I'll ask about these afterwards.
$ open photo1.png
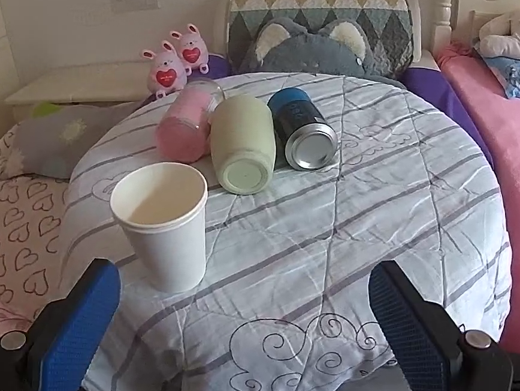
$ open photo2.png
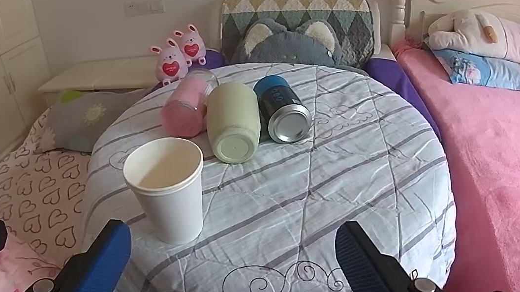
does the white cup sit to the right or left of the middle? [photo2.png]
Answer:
Left.
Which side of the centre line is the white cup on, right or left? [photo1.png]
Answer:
Left.
